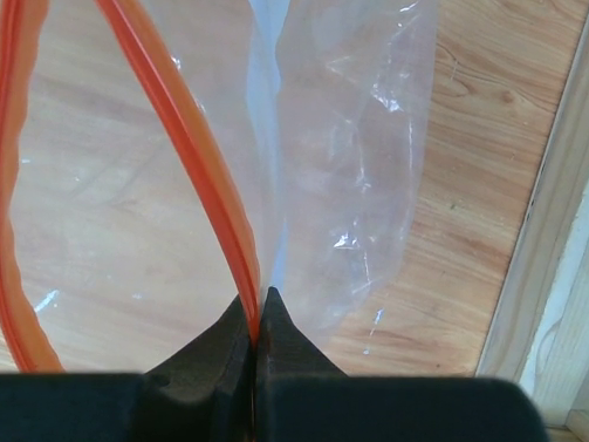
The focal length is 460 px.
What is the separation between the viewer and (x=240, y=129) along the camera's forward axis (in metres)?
0.328

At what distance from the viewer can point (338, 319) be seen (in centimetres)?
36.6

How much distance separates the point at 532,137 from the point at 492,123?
3.5cm

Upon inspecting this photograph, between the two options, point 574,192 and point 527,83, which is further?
point 527,83

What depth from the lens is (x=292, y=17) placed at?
1.032 ft

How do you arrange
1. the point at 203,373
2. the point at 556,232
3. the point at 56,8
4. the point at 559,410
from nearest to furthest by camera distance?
the point at 203,373
the point at 56,8
the point at 556,232
the point at 559,410

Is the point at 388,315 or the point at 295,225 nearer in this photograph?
the point at 295,225

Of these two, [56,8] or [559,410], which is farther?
[559,410]

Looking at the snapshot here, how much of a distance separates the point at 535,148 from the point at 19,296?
1.345 ft

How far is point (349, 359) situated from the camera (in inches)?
14.71

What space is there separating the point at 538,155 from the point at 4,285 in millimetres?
419

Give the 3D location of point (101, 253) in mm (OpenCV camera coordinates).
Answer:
(-144, 24, 333)

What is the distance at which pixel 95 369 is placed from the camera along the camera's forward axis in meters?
0.349

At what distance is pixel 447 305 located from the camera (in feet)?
1.229

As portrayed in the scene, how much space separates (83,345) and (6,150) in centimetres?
15.4

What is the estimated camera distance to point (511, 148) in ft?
1.166

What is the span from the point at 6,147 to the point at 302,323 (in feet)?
0.827

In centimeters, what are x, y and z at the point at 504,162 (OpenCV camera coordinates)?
(16.2, -4.5, 35.7)

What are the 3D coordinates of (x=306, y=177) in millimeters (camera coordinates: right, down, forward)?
(8, -31, 334)

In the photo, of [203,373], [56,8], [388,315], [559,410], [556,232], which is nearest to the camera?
[203,373]

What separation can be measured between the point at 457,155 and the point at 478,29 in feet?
0.294

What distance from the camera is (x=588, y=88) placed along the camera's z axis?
12.88 inches

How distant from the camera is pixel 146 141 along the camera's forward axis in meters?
0.322
